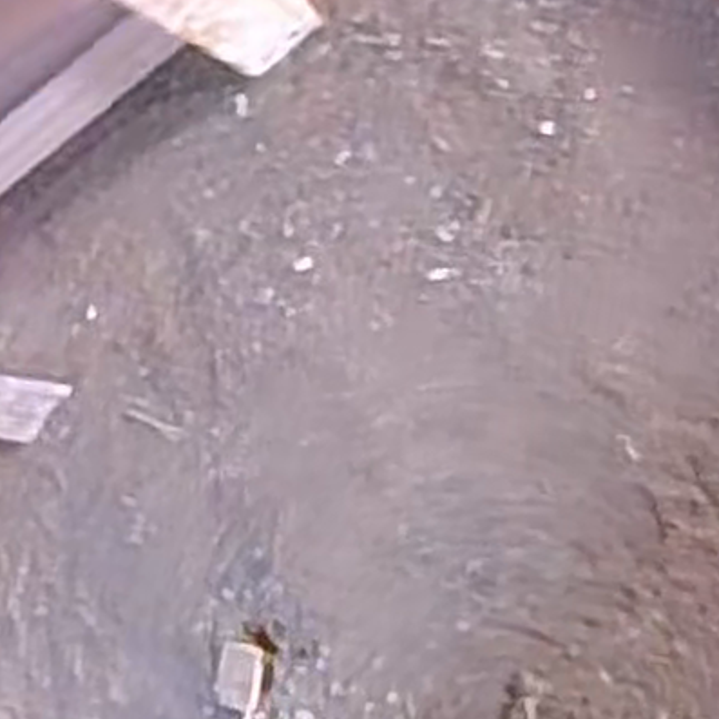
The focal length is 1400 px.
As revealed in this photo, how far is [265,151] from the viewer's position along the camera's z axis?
1.993 feet

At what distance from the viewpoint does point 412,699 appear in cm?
59.4

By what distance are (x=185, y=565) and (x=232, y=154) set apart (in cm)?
17.9

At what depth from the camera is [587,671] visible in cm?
57.9

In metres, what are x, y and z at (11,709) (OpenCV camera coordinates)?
(-0.154, 0.157, 0.641)

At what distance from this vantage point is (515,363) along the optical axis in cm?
58.4

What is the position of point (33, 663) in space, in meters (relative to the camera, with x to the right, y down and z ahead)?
(-0.145, 0.137, 0.641)

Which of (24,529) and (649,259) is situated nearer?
(649,259)

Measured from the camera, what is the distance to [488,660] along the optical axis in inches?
23.18

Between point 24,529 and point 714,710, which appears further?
point 24,529

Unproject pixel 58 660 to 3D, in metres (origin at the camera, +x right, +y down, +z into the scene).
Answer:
(-0.133, 0.135, 0.638)

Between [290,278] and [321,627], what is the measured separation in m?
0.150

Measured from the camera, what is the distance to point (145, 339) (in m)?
0.624

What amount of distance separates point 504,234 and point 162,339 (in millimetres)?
156

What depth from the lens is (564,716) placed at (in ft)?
1.906

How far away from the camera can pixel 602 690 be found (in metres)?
0.578

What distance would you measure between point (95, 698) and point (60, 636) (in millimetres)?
31

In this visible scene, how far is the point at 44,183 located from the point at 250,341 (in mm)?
113

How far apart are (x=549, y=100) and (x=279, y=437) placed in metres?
0.181

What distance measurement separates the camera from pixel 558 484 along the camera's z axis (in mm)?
582
